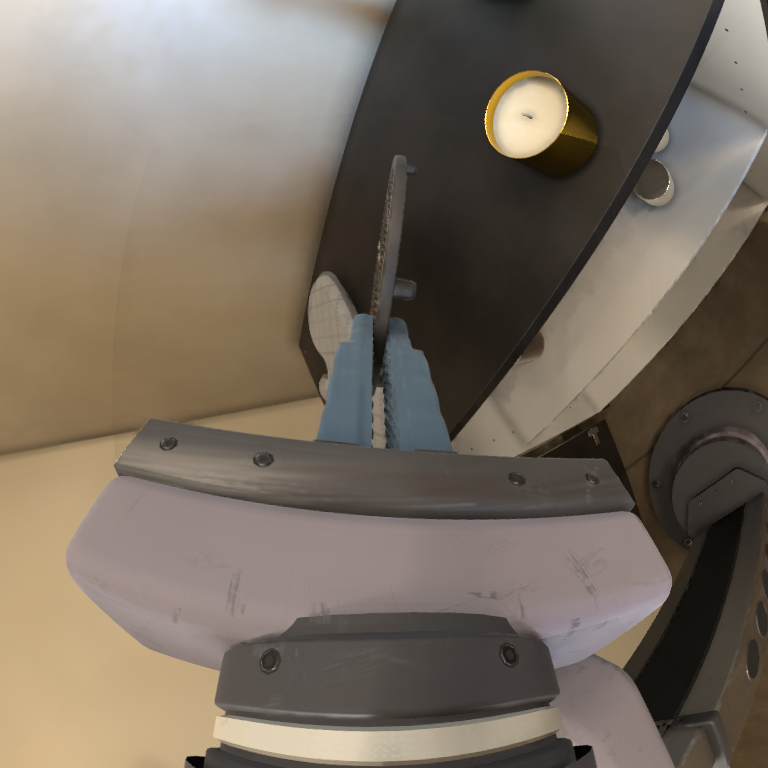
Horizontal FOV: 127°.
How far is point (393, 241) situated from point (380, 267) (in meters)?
0.060

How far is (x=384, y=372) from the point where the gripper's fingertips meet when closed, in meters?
0.041

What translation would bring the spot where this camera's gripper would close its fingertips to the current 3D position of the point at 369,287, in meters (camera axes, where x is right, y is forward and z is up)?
(-0.014, 0.207, 0.089)

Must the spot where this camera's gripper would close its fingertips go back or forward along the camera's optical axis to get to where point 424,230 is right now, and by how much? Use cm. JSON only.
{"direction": "forward", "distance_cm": 10.2}

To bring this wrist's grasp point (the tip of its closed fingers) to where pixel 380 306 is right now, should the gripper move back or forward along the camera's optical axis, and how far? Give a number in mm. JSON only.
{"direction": "back", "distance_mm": 37}

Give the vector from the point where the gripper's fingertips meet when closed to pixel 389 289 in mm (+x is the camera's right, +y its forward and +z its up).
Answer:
(6, -41, 17)

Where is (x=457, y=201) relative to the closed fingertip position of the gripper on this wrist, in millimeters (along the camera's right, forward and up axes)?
(67, 58, 127)

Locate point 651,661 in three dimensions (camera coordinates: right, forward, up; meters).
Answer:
(0.393, 0.278, -0.407)

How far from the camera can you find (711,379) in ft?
2.007

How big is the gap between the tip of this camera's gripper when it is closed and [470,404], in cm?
13.0

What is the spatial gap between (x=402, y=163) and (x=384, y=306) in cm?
9.1

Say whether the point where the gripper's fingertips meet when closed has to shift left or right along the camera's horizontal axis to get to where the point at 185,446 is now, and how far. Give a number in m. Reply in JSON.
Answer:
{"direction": "left", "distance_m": 0.042}

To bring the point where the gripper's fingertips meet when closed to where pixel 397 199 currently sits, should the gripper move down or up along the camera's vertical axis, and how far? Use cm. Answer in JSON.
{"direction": "up", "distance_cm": 6.5}

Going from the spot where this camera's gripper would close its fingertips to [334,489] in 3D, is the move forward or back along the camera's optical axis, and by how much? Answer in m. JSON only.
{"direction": "back", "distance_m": 0.139}

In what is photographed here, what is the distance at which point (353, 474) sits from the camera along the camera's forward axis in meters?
0.072

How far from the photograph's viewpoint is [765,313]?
0.450 m

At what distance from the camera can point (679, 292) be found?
0.594 metres

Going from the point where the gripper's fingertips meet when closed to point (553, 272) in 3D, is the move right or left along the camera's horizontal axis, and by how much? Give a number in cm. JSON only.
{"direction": "right", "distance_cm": 11.7}

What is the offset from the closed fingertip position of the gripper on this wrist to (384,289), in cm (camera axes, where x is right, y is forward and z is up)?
(0.4, -4.1, 1.7)
